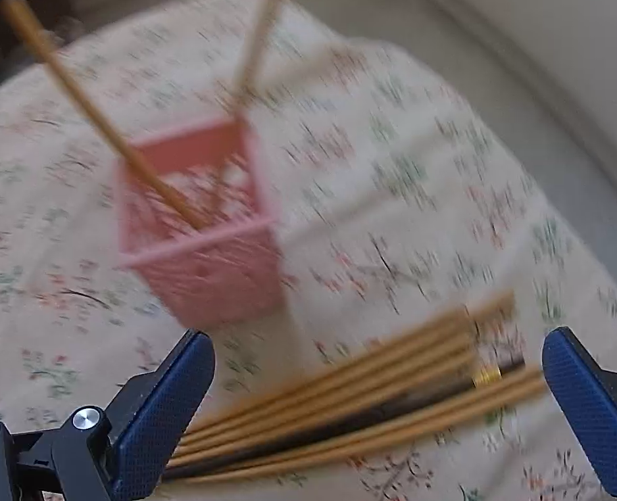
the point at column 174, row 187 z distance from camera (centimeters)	22.0
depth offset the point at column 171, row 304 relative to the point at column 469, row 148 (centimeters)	-11.5
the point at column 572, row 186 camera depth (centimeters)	63.8
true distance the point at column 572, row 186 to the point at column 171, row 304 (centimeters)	72.6
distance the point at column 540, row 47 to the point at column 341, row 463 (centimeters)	82.3
